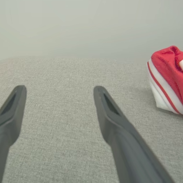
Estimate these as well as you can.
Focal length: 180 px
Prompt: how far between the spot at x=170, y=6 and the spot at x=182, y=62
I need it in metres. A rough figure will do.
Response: about 0.47 m

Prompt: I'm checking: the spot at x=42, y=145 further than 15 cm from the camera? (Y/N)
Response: Y

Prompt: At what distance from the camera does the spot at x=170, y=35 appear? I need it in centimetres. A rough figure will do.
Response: about 68 cm

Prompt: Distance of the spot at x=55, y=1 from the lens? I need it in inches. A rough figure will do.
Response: about 26 in

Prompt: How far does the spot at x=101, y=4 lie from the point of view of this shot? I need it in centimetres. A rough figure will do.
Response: about 64 cm

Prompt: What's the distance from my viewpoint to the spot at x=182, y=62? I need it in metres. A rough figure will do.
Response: about 0.26 m

